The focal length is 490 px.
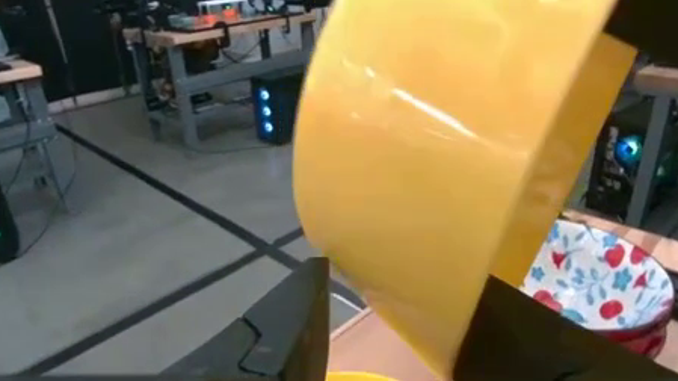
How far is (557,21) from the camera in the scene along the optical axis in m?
0.064

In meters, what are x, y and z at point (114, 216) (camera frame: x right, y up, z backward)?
(-1.244, -0.147, -2.706)

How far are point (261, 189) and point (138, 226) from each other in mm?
708

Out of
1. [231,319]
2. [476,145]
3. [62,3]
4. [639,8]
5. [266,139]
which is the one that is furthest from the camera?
[62,3]

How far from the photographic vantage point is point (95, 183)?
3.130 metres

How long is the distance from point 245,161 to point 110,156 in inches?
42.08

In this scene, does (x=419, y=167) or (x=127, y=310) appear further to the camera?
(x=127, y=310)

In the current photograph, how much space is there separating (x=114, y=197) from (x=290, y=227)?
1200 millimetres

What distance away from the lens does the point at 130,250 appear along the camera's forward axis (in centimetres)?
238.4

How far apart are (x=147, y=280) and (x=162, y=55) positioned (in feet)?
6.254

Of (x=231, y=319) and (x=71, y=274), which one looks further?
(x=71, y=274)

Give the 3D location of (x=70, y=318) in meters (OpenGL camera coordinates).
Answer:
(-1.077, -0.512, -1.951)

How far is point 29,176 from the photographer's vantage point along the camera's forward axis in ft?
9.907

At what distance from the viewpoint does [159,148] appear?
362.3 cm

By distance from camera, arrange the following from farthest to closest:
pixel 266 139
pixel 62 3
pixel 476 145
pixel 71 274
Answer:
pixel 62 3
pixel 266 139
pixel 71 274
pixel 476 145

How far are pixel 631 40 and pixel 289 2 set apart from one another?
13.071 feet

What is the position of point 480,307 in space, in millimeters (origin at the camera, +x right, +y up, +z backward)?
(24, -20, -81)

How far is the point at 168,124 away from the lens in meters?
3.968

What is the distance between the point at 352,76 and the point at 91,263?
2531mm

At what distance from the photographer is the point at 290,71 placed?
3.493 m

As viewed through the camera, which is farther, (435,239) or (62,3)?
(62,3)

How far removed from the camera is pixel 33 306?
2037mm

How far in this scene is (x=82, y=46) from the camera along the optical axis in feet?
14.747
